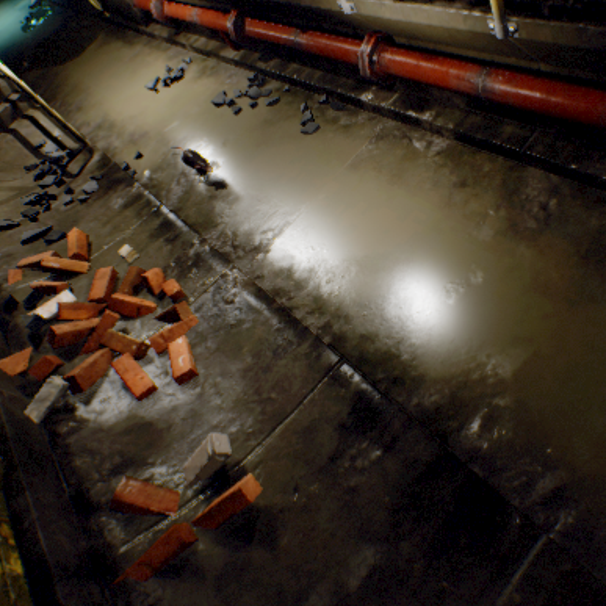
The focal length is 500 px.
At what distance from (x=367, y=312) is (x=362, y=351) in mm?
250

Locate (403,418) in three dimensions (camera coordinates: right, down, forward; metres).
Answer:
(0.49, 0.54, 2.43)

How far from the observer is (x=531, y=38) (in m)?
2.18

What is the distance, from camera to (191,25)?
239 inches

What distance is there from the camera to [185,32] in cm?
636

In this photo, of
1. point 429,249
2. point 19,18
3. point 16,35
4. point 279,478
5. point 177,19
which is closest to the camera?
point 279,478

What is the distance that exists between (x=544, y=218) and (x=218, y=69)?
4.38 metres

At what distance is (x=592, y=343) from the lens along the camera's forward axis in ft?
7.37

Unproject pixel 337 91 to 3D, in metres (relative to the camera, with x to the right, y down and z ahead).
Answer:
(0.30, -1.81, 4.10)

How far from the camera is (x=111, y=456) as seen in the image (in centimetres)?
286

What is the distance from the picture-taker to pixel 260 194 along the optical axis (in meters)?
4.08

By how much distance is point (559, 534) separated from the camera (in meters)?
2.00

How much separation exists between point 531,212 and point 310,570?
214cm

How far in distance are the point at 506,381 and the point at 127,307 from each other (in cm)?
257

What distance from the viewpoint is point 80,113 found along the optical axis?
682 cm

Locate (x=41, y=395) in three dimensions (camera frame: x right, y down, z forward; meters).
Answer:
(-1.43, 0.49, 3.14)

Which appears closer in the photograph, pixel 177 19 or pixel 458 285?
pixel 458 285

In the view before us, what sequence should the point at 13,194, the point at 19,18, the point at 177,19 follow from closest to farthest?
the point at 13,194, the point at 177,19, the point at 19,18

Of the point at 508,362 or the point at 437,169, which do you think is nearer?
the point at 508,362

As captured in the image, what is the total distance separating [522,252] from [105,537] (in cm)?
246

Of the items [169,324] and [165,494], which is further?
[169,324]

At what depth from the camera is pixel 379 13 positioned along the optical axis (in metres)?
2.91

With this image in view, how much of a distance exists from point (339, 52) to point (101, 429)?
119 inches
